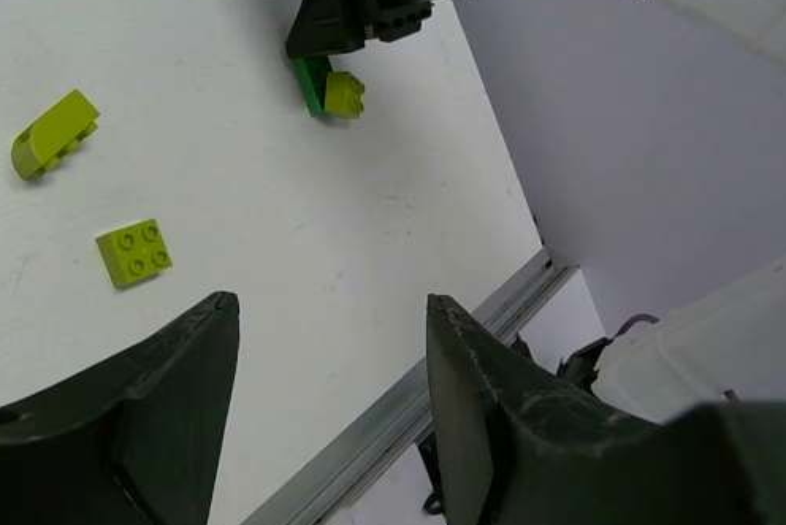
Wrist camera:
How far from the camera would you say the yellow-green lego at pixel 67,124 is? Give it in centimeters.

34.0 centimeters

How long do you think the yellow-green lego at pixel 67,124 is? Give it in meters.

0.054 meters

